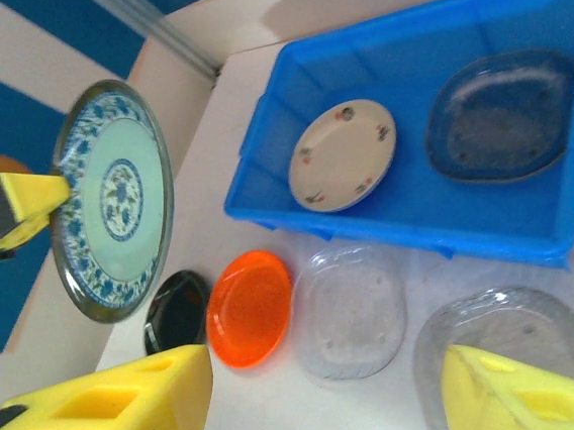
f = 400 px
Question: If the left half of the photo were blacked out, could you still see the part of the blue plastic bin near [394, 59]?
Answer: yes

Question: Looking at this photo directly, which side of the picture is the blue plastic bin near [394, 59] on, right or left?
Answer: right

